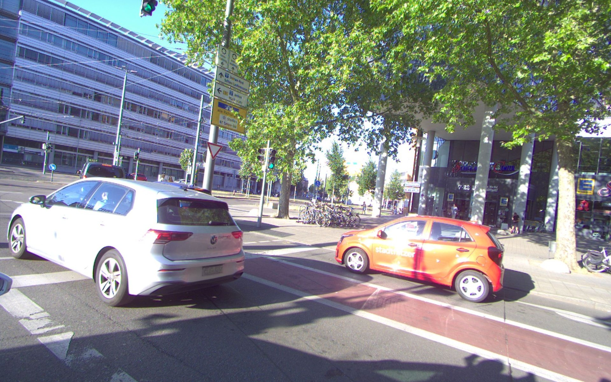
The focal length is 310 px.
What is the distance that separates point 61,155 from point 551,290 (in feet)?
226

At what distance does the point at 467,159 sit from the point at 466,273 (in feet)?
124

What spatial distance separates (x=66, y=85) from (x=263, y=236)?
2230 inches

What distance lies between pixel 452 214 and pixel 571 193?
20947mm

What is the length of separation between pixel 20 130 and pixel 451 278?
61.8 meters

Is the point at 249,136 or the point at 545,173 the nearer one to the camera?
the point at 249,136

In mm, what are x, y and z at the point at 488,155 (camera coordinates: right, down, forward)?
(13103, -3056, 22736)

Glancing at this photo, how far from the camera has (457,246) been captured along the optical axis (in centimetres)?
621

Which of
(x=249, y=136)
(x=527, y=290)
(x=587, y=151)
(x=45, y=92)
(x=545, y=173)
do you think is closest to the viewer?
(x=527, y=290)

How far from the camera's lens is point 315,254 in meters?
8.99

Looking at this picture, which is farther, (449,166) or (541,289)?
(449,166)

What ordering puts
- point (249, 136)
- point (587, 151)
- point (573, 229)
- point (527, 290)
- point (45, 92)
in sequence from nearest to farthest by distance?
point (527, 290) < point (573, 229) < point (249, 136) < point (587, 151) < point (45, 92)

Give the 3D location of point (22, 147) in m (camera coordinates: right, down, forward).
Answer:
(-43.96, -7.78, 48.53)

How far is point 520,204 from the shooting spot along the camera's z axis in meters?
27.3

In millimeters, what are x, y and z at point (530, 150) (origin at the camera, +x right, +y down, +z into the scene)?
(19224, -4047, 27055)

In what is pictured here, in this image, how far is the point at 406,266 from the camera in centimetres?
665

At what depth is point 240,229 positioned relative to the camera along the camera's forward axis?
4233mm

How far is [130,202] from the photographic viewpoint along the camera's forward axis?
3.79m

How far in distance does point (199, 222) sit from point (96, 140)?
203 ft

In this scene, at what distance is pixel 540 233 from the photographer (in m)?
30.3

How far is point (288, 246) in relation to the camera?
9849mm

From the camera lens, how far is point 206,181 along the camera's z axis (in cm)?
7459

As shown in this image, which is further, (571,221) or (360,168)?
(360,168)
